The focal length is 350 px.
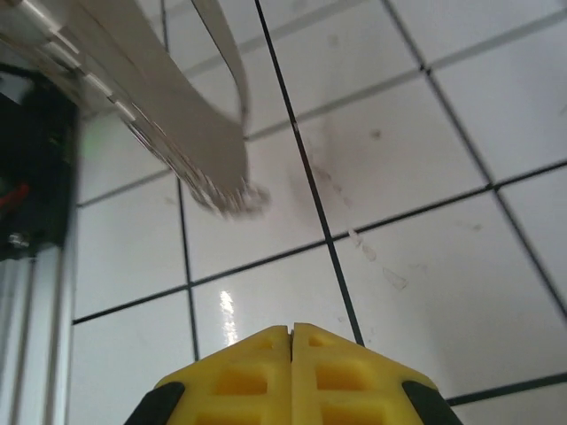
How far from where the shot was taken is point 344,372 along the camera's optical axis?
0.071m

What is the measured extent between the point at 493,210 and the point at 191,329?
0.196m

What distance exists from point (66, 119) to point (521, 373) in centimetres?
41.1

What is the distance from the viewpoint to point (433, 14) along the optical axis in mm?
261

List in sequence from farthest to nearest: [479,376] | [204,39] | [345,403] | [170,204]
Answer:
1. [204,39]
2. [170,204]
3. [479,376]
4. [345,403]

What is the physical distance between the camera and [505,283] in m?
0.181

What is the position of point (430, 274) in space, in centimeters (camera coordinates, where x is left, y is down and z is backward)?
(-8.2, 3.3, -19.4)

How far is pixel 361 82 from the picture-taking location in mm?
257

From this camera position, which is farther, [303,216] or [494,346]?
[303,216]

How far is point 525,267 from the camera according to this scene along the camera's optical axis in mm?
181

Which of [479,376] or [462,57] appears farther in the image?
[462,57]

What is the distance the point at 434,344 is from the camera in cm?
18.1

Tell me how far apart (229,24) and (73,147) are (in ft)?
0.617

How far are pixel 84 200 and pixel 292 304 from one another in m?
0.209

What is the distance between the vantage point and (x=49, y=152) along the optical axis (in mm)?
307

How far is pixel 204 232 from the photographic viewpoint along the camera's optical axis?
25.0 cm

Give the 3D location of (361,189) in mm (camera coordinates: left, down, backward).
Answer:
(-51, -17, -226)

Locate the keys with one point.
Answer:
[190,142]
